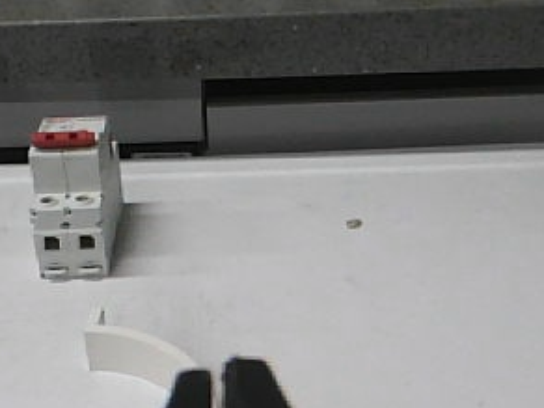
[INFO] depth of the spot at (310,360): 411 millimeters
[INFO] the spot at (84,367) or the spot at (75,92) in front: the spot at (84,367)
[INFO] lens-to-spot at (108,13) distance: 544 millimeters
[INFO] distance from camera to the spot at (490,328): 429 millimeters
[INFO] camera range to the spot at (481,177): 556 millimeters
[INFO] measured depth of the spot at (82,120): 482 millimeters
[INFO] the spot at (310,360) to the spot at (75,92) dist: 249 millimeters
